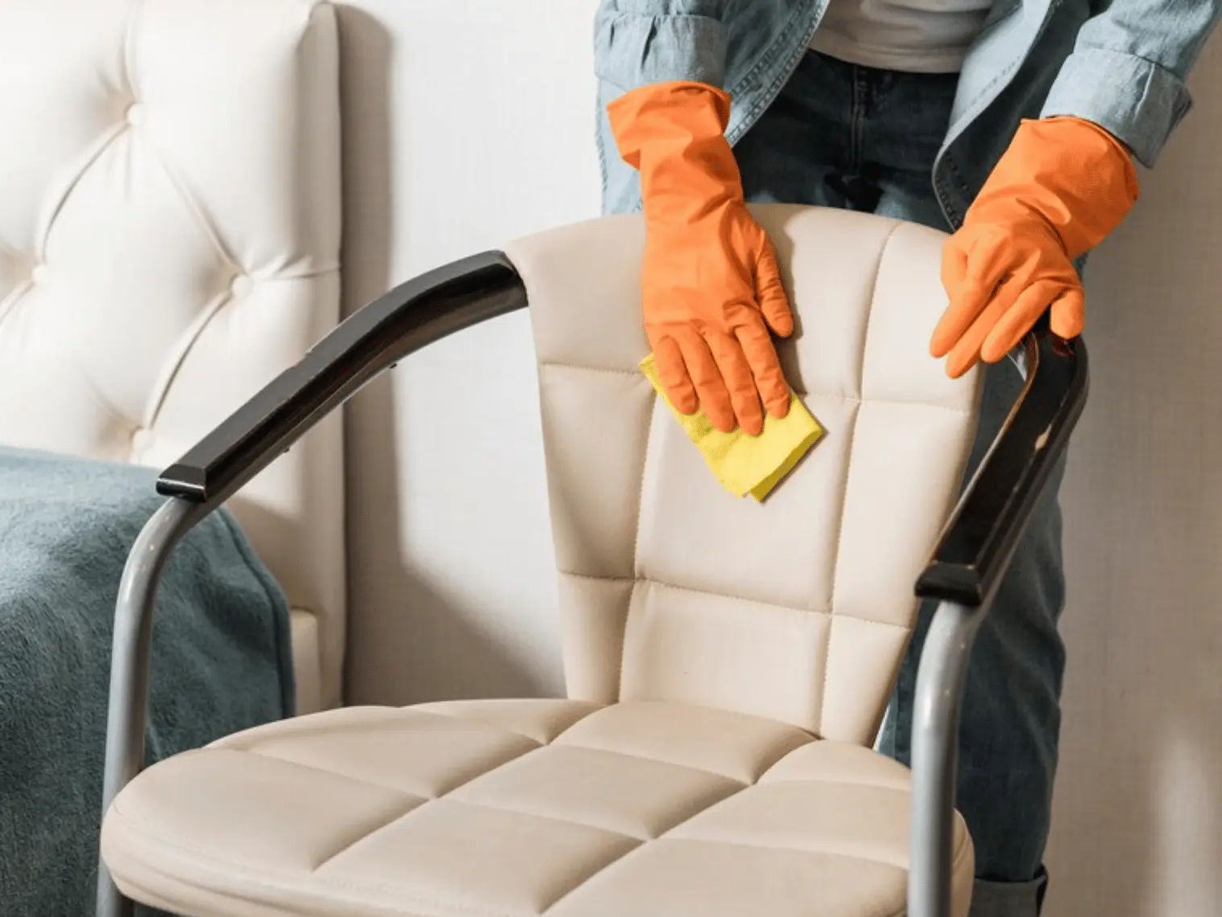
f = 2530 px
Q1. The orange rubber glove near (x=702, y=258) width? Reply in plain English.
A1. Probably around 0.09 m.

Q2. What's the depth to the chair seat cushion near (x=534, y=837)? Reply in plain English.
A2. About 1.58 m.

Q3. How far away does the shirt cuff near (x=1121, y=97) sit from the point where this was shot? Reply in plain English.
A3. 1.82 m from the camera.

